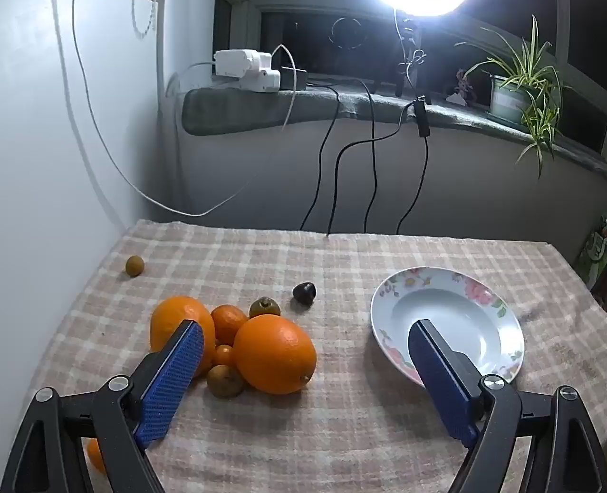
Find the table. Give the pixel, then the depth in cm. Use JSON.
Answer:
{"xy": [312, 450], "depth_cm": 18.7}

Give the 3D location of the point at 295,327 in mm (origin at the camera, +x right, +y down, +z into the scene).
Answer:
(-6, 67, 235)

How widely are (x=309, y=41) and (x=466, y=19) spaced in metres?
0.719

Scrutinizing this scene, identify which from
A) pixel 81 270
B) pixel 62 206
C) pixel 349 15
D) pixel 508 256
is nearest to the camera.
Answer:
pixel 62 206

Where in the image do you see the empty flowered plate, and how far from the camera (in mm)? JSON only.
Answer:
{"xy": [497, 308], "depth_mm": 285}

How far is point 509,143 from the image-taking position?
47.7 cm

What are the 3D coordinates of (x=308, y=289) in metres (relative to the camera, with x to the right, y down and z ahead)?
(0.005, 0.047, 0.320)

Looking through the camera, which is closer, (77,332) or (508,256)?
(77,332)

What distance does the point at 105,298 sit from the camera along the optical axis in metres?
0.299

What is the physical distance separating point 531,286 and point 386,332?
0.967 ft

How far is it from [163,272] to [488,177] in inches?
24.89

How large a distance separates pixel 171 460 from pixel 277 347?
132 mm

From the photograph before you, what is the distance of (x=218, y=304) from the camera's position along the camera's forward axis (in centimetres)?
31.6

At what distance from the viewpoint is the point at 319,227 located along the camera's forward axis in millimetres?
605

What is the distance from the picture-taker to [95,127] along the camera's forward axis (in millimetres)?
301

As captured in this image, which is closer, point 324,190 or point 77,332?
point 77,332

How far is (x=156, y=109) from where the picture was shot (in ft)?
1.510

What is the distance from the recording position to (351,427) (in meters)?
0.205

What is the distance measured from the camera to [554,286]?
0.354 meters
